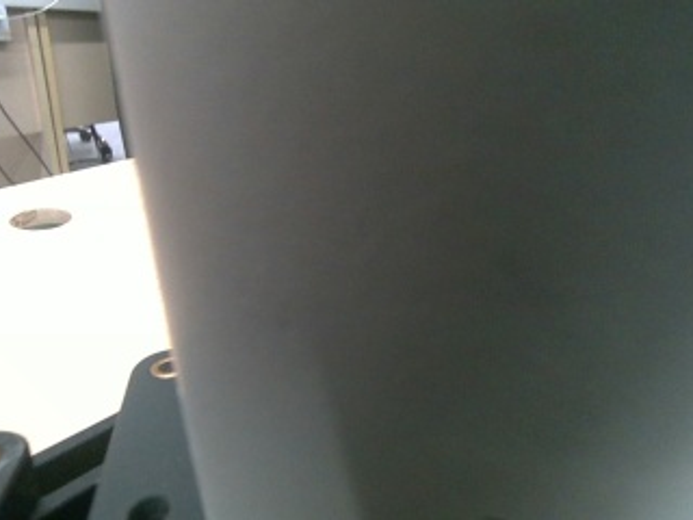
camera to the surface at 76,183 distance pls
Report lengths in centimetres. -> 47.9 centimetres, roughly.
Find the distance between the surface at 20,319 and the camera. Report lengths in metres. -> The surface at 20,319 sits about 0.286 metres away.
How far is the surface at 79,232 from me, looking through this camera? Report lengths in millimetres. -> Its depth is about 388 millimetres.
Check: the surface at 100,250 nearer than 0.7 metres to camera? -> yep
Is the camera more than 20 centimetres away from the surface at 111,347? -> yep
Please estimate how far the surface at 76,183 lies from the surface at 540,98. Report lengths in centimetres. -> 53.8 centimetres
